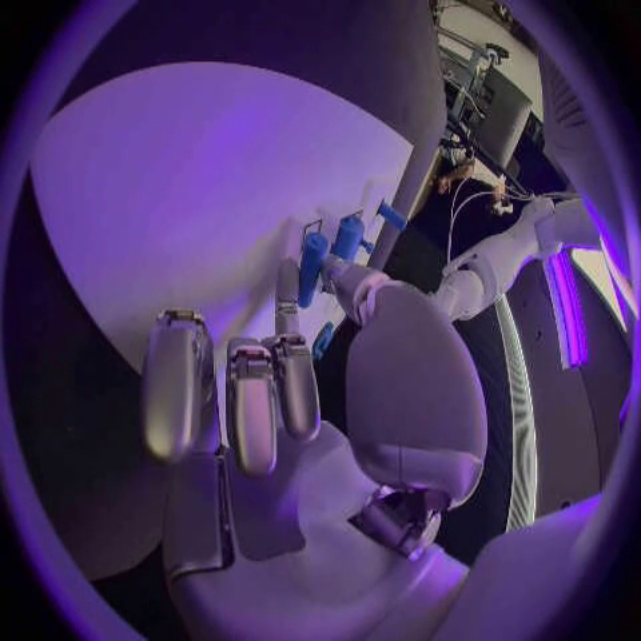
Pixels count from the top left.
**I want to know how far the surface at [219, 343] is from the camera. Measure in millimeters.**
116

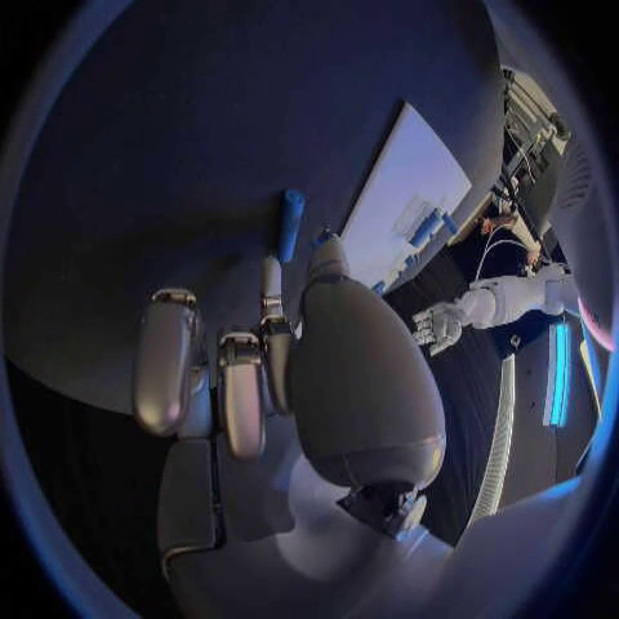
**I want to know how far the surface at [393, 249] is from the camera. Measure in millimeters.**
295

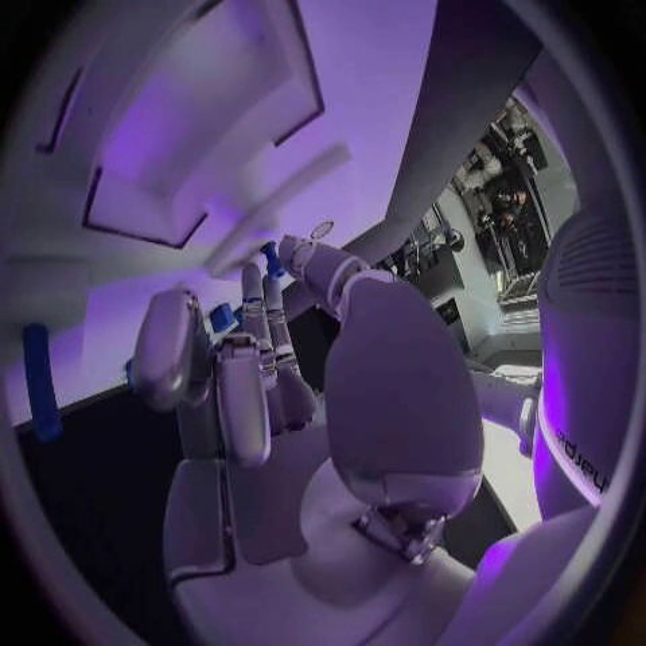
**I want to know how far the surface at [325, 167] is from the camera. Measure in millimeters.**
91

